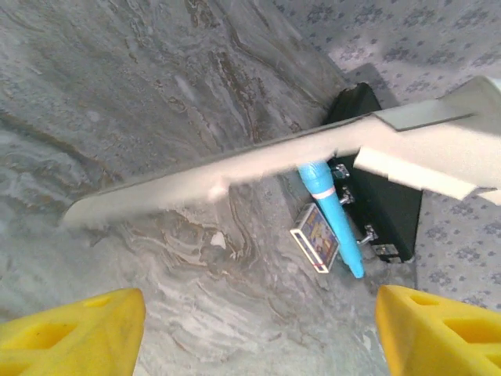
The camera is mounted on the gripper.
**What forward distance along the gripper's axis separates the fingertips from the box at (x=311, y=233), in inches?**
12.1 inches or so.

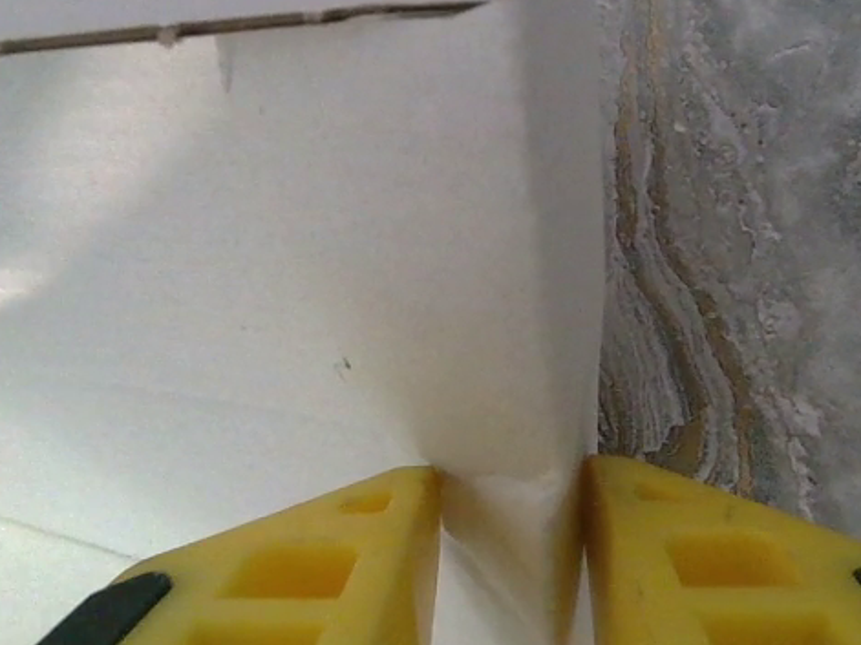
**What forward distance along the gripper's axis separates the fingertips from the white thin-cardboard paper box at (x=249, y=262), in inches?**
0.9 inches or so.

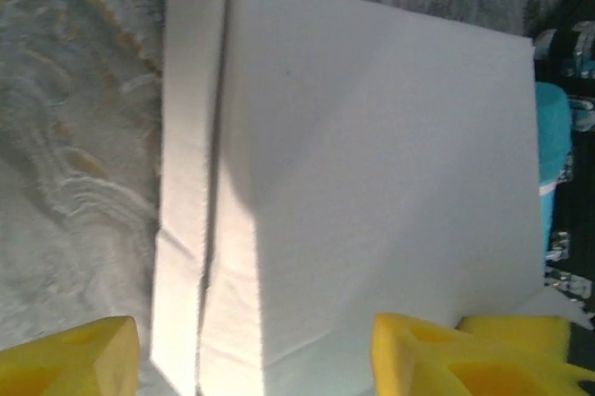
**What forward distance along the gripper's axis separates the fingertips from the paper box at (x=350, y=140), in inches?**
2.2 inches or so.

